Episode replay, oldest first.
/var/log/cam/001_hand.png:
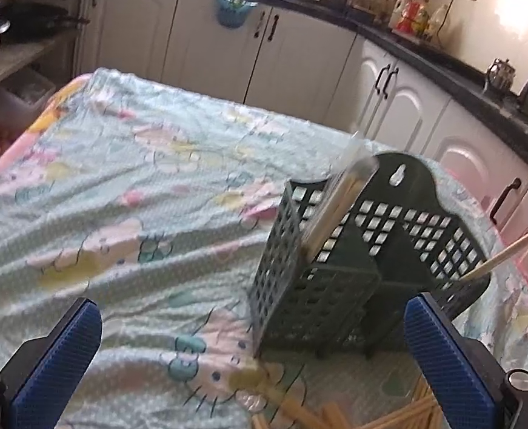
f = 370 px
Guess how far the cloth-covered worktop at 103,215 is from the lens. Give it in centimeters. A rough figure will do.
Approximately 35 cm
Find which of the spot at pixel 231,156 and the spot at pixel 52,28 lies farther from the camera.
The spot at pixel 52,28
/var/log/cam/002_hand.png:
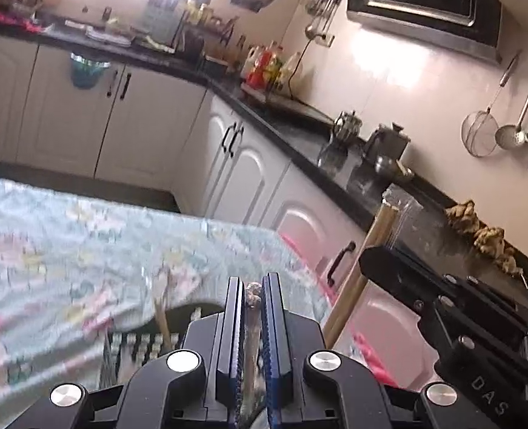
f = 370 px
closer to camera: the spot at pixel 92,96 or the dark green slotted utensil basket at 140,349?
The dark green slotted utensil basket at 140,349
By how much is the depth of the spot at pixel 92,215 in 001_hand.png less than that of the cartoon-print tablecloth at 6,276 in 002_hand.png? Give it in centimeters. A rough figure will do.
9 cm
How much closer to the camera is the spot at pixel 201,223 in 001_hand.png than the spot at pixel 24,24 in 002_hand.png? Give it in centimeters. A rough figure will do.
82 cm
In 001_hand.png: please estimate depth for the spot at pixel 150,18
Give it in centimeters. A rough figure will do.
Approximately 143 cm
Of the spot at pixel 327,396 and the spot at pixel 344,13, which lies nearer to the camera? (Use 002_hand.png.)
The spot at pixel 327,396
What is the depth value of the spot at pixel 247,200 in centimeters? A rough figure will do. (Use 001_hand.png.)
Approximately 44 cm
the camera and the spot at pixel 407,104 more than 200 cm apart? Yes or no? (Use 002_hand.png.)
No
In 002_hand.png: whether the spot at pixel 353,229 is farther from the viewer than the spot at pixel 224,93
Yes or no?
No
